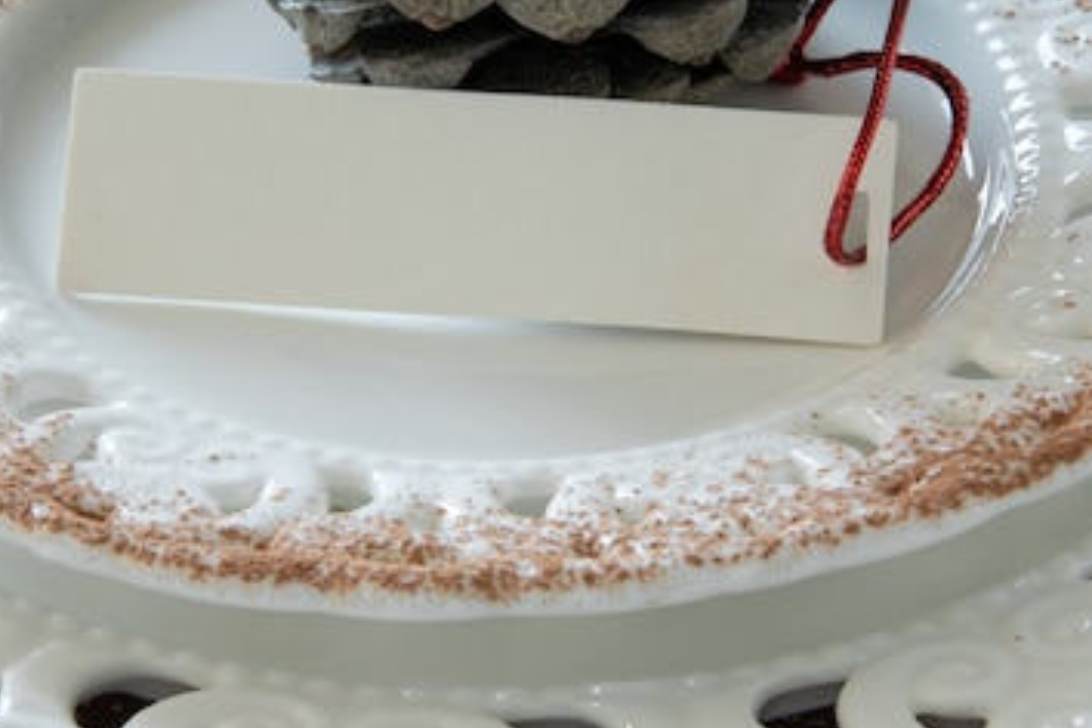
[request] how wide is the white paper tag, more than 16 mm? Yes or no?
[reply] Yes.
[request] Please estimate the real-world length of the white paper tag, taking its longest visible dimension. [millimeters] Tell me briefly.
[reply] It measures roughly 103 mm.
